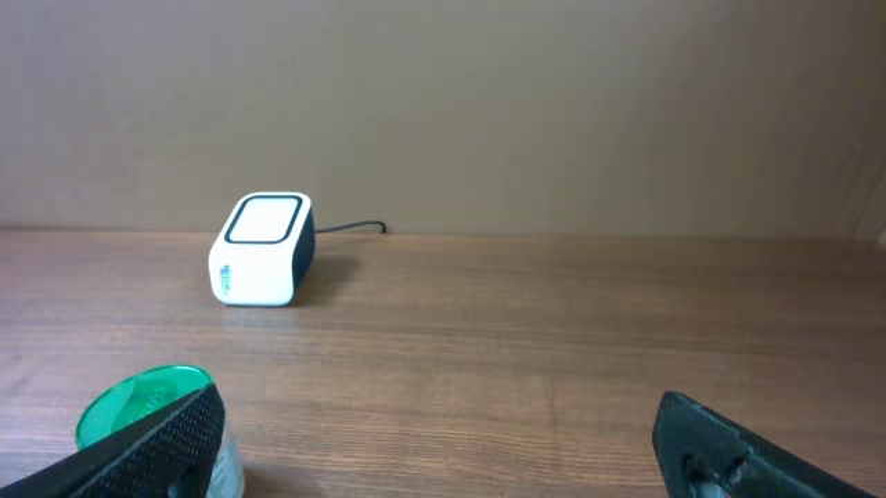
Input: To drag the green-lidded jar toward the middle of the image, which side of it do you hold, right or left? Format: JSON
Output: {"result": "right"}
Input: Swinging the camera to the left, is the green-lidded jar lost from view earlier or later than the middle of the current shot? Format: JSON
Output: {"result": "later"}
